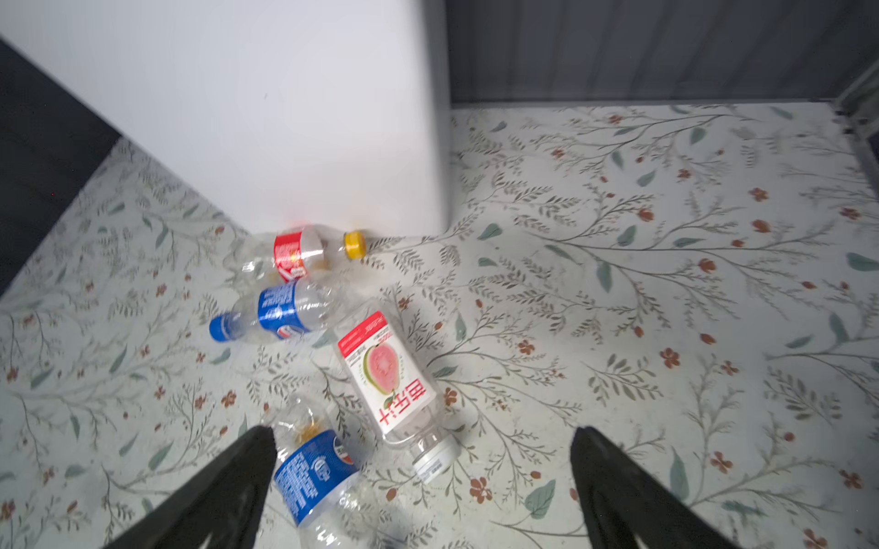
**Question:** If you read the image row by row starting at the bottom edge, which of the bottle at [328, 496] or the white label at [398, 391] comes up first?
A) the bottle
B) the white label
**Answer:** A) the bottle

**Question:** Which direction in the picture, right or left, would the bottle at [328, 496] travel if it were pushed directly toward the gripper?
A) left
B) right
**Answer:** B) right

